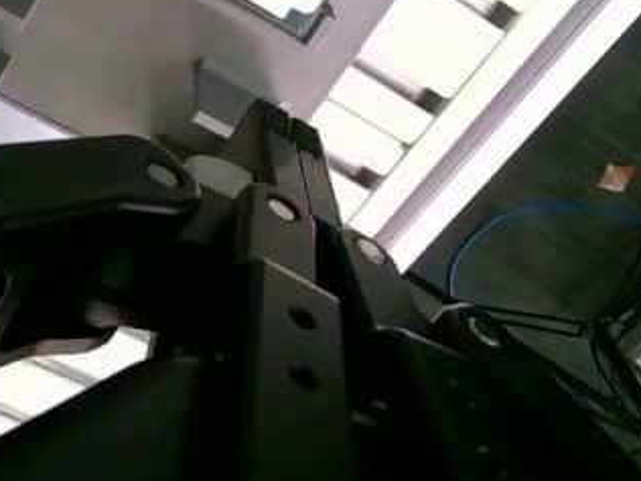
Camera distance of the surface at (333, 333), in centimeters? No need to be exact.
Close to 10 centimeters.
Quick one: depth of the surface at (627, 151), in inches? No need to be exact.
It's roughly 54 inches from the lens.
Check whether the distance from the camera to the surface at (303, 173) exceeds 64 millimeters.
yes
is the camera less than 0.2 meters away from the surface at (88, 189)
yes
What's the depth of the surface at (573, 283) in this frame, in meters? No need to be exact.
It's about 1.51 meters away.
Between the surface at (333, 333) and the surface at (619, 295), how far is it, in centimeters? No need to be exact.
Straight line: 150 centimeters.
